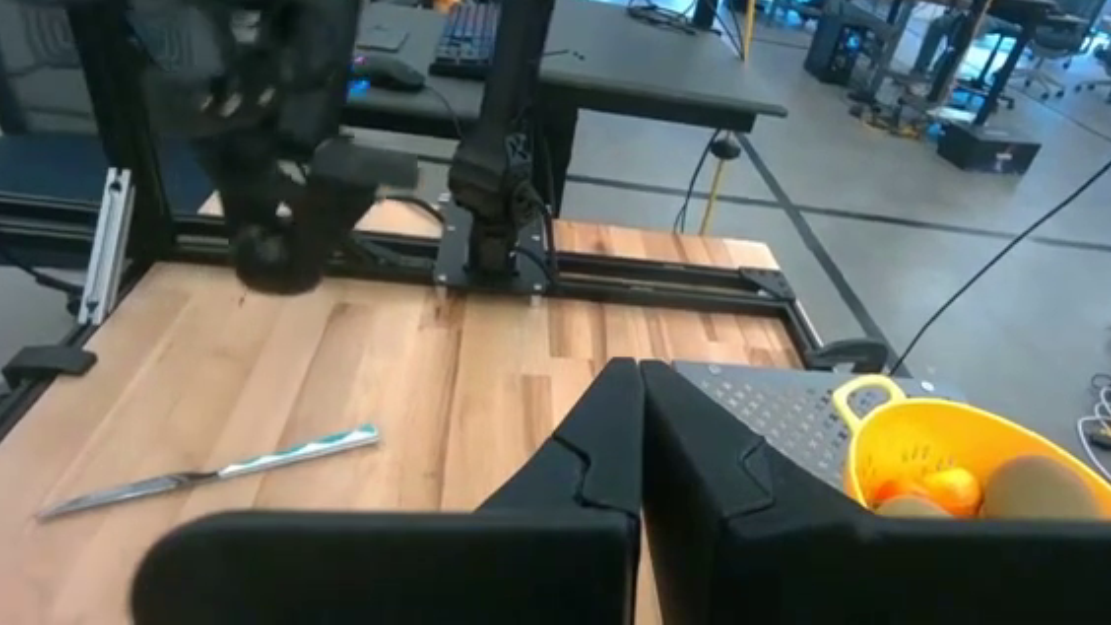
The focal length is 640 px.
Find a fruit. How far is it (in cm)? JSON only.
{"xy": [952, 486], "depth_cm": 34.9}
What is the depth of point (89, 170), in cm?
131.0
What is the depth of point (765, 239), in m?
2.83
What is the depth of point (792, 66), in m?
5.39
